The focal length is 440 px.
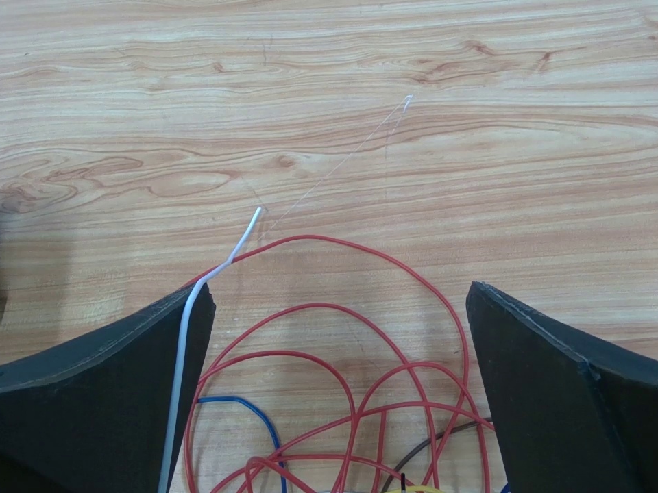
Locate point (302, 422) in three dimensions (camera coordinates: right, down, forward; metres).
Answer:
(-0.011, 0.075, 0.189)

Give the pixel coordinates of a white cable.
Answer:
(177, 380)

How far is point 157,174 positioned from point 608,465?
0.772ft

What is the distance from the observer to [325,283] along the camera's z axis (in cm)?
21.3

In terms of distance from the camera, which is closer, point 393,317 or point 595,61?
point 393,317

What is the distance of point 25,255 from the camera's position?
22.9cm

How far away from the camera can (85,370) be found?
0.264 ft

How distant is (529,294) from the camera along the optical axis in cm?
20.5

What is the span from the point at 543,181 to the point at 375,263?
0.328 ft

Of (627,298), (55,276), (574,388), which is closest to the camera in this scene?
(574,388)

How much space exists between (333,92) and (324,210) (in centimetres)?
7.8

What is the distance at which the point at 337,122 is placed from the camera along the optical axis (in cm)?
25.1

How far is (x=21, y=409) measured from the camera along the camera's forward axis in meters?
0.064

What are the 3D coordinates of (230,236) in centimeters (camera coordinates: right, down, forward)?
(-5.0, -0.5, 22.6)

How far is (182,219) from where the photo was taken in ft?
0.762

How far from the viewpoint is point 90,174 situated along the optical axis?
0.247 m

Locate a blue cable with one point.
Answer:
(232,398)

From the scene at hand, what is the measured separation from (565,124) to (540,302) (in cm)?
10.7

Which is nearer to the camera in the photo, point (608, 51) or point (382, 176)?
point (382, 176)
